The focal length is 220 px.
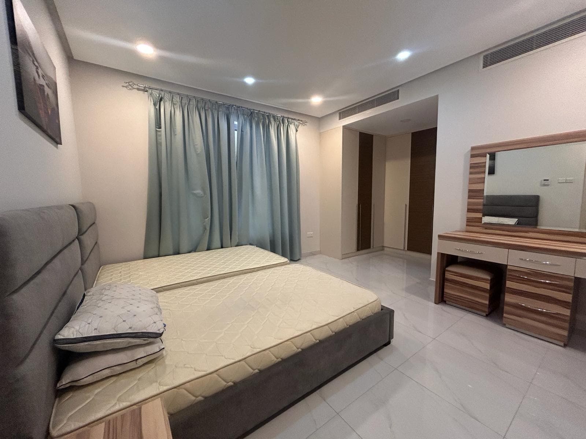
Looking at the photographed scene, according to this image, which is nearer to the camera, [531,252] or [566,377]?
[566,377]

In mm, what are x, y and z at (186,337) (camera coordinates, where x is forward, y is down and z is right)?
(1199, 639, -578)

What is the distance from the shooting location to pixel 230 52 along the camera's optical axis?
2.15m

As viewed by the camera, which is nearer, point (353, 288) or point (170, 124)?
point (353, 288)

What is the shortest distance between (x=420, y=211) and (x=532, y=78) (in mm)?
2294

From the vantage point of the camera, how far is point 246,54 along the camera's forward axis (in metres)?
2.19

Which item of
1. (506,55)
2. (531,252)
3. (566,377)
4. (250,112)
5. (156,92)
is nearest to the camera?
(566,377)

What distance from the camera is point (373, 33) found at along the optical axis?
1917 millimetres

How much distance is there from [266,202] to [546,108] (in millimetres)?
3182

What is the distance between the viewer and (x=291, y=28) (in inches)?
73.4

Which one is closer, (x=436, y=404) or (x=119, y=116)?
(x=436, y=404)

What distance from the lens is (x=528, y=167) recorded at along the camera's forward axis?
6.91 feet

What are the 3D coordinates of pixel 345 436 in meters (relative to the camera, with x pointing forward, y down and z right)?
(1.10, 1.08, 0.26)

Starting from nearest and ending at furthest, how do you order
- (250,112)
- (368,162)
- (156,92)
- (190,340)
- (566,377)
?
(190,340)
(566,377)
(156,92)
(250,112)
(368,162)

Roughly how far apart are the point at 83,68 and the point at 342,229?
3.88 metres

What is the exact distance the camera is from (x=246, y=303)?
1580 millimetres

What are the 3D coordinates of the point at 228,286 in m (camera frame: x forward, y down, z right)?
(1.87, 0.56, -0.54)

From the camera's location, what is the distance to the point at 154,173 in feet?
8.72

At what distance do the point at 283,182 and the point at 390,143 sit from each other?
2.43 meters

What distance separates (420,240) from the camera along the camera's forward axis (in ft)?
13.2

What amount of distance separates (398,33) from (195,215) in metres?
2.88

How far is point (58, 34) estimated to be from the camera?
186cm

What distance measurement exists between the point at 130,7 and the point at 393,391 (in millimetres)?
3164
